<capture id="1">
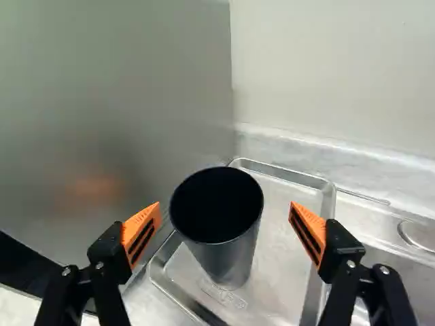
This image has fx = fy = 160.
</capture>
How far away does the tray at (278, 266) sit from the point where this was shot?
24.9 cm
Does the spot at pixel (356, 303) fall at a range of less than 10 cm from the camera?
No
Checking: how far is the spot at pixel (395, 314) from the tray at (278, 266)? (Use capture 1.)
18.9 cm
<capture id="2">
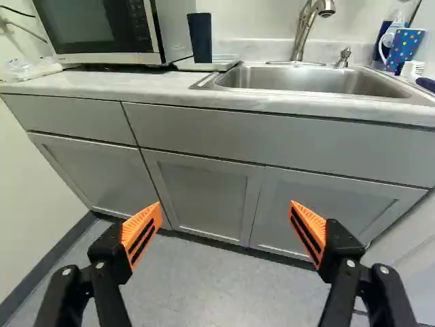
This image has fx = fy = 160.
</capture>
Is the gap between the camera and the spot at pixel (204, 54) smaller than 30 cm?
No
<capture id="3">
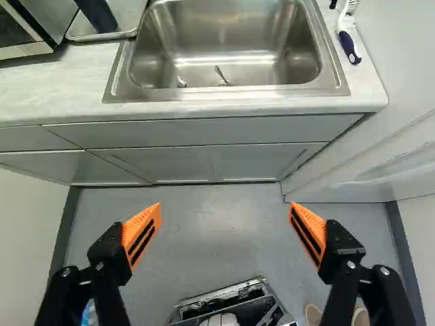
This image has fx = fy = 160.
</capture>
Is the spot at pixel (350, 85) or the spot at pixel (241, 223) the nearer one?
The spot at pixel (350, 85)
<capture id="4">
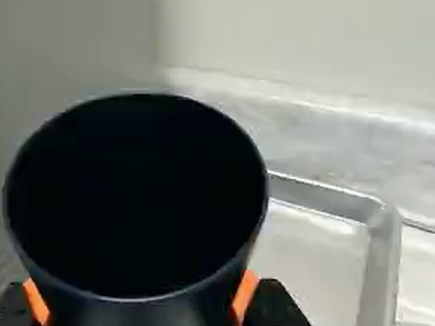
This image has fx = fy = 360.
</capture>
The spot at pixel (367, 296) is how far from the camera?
30.2 cm
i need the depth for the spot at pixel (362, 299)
30.2 cm
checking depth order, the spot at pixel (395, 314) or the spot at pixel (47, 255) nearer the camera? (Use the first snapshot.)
The spot at pixel (395, 314)
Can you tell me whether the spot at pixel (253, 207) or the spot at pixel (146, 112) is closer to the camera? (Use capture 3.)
The spot at pixel (146, 112)
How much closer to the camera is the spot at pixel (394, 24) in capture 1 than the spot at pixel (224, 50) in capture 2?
60.6 cm
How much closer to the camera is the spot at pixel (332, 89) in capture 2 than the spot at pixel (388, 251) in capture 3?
36.7 cm
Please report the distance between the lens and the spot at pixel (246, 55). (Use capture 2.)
81.0 cm
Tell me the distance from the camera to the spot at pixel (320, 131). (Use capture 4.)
38.5 cm
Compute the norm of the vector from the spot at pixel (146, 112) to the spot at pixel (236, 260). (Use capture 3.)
99.1 cm
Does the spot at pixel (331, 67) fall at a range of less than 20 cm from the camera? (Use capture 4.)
No
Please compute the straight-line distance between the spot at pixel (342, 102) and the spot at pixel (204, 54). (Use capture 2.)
52.7 cm
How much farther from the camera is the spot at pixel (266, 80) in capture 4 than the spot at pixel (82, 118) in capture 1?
27.7 cm
